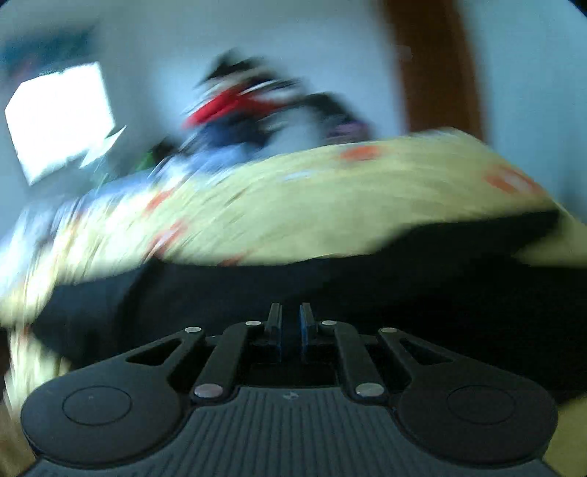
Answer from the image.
what is distance of point (240, 18) to the camera
(A) 289 centimeters
(B) 185 centimeters
B
How far from the camera would you say the bedspread at (330, 206) is?
(A) 25 centimeters
(B) 39 centimeters
(C) 60 centimeters
(D) 16 centimeters
B
When you look at this photo, can you tell me which of the two, point (294, 75) or point (390, 345), is positioned farther away from the camera that took it?
(A) point (390, 345)
(B) point (294, 75)
B
